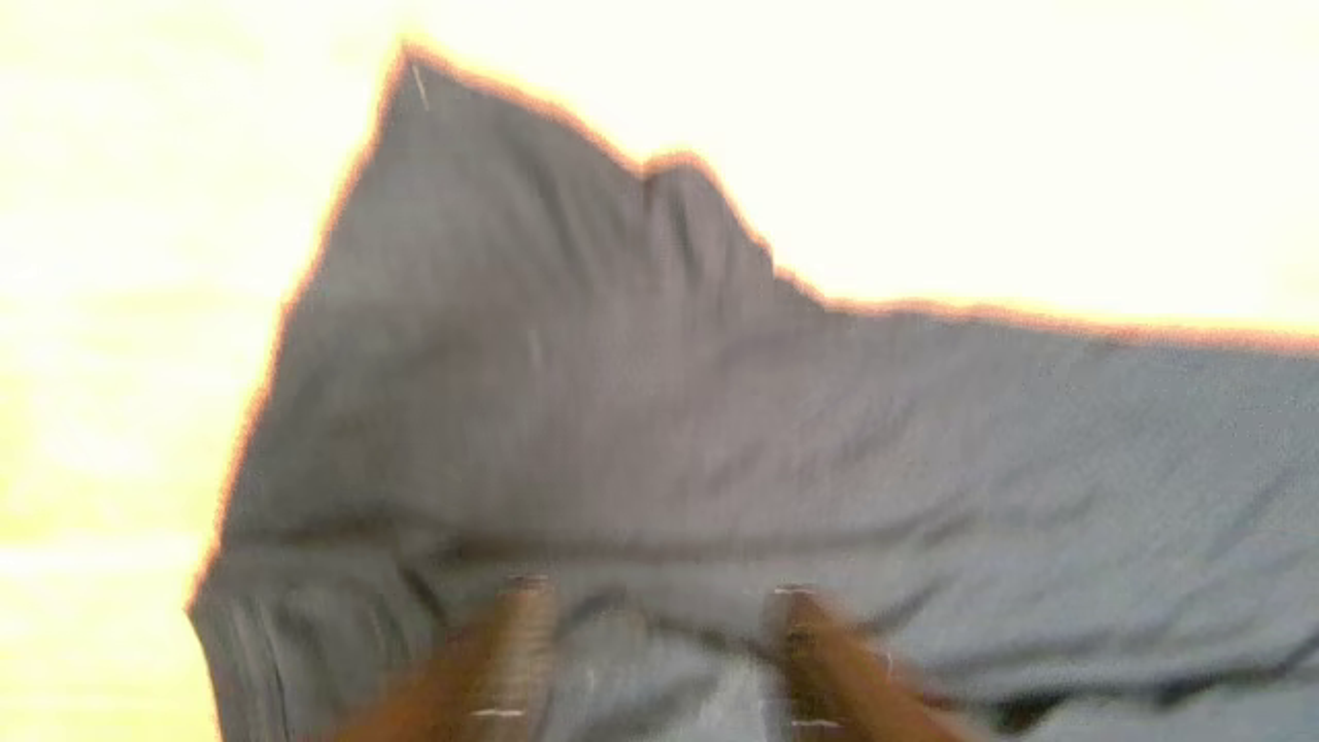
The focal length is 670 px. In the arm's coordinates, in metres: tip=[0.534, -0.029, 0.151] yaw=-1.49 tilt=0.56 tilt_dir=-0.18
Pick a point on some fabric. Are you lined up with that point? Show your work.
Fabric: at (573, 405)
Where the gripper would land: (593, 496)
Gap right in the picture ~ -0.008 m
Gap up in the picture ~ 0.034 m
Picture right, in the arm's axes = (cos(yaw), sin(yaw)) = (cos(-1.49), sin(-1.49)) = (0.081, -0.997)
Picture up, in the arm's axes = (-sin(yaw), cos(yaw)) = (0.997, 0.081)
Move = gap right * picture right + gap up * picture up = -0.008 * (0.081, -0.997) + 0.034 * (0.997, 0.081) = (0.033, 0.011) m
Goal = tip + move = (0.534, -0.029) + (0.033, 0.011) = (0.567, -0.018) m
Length of the move = sqrt(0.033**2 + 0.011**2) = 0.035 m
Lined up (within 0.02 m)? 0.035 >= 0.02, so no
